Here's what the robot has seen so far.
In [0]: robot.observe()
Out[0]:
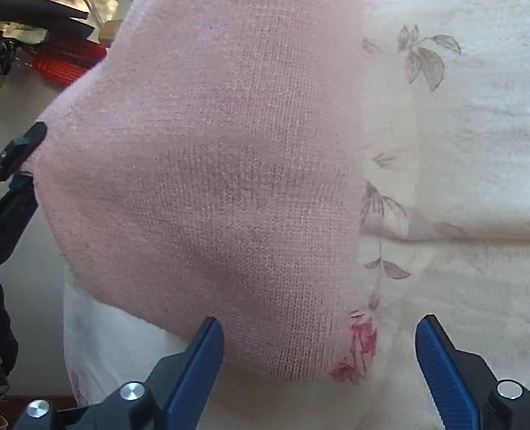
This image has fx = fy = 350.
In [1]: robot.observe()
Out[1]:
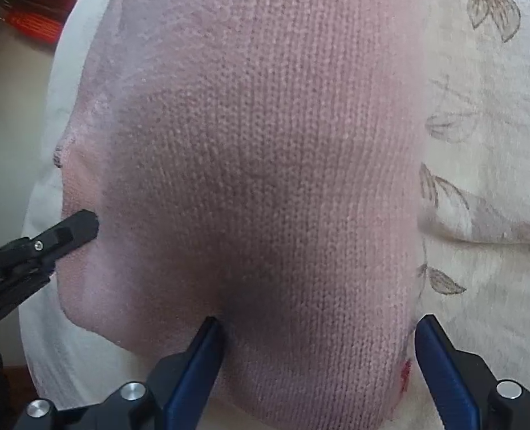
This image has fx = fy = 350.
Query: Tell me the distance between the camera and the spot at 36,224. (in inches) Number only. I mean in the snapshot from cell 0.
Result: 66.5
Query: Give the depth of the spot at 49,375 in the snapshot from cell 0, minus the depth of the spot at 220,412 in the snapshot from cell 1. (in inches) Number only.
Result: 62.0
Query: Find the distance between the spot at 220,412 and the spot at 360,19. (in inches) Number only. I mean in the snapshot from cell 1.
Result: 7.8
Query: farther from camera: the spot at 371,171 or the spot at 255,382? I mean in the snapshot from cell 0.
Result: spot at 255,382
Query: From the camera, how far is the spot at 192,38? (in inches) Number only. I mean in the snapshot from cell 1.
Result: 3.6
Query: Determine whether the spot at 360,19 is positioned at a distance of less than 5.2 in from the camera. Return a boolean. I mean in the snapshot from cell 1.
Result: True
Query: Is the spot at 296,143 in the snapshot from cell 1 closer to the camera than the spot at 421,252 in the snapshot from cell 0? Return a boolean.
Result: True
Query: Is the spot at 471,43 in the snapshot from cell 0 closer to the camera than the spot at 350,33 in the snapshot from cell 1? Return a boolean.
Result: False
